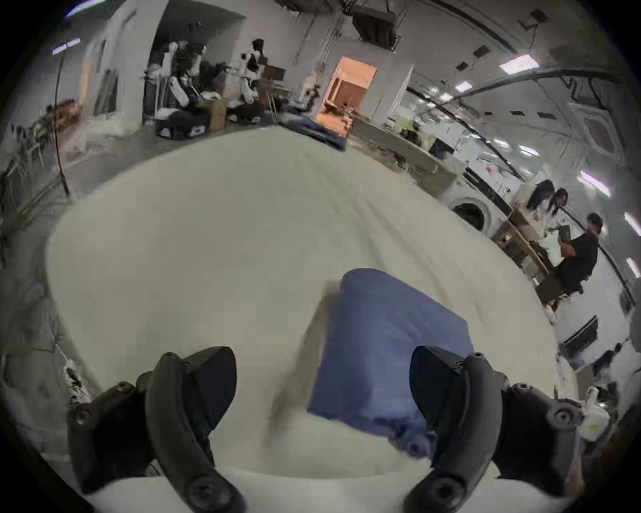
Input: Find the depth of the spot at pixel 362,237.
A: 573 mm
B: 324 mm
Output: B: 324 mm
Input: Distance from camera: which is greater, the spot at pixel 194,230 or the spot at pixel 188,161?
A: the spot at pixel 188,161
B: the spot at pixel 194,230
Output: A: the spot at pixel 188,161
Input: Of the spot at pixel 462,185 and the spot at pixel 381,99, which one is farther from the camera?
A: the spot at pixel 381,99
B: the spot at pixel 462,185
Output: A: the spot at pixel 381,99
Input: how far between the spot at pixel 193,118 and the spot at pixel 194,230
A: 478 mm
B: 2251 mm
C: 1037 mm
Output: B: 2251 mm
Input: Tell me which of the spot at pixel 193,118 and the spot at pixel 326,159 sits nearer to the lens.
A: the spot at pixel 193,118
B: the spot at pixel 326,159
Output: B: the spot at pixel 326,159
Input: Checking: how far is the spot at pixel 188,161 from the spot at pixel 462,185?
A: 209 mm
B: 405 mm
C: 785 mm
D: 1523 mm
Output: D: 1523 mm
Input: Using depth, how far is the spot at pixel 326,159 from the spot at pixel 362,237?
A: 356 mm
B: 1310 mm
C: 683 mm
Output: A: 356 mm
